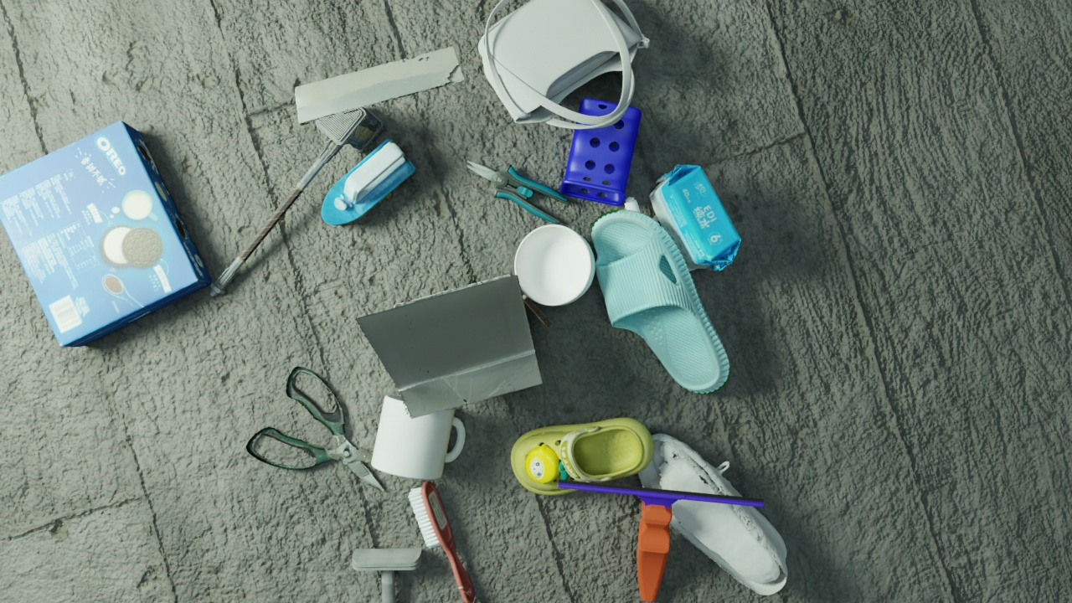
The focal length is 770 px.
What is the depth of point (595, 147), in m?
0.964
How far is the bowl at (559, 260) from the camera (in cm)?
100.9
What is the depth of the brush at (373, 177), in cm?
100.3
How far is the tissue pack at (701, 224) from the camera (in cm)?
98.8
